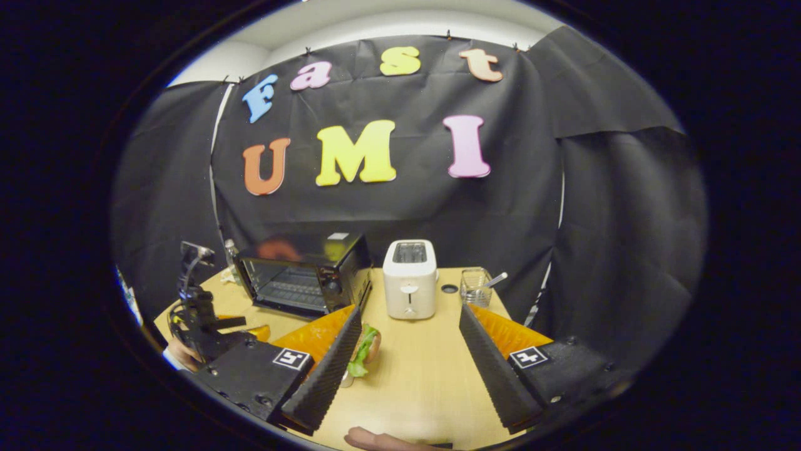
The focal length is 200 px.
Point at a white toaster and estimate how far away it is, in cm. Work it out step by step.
Pixel: (402, 292)
Edges: (383, 279), (436, 279)
Span in pixels = 436 - 383 = 53 px
Actual span: about 11.9 cm
Distance from the camera = focal length * actual span / span in pixels = 200 * 11.9 / 53 = 44.9 cm
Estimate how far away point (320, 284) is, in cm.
37.8
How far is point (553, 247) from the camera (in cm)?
71.8
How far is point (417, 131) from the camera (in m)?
0.72
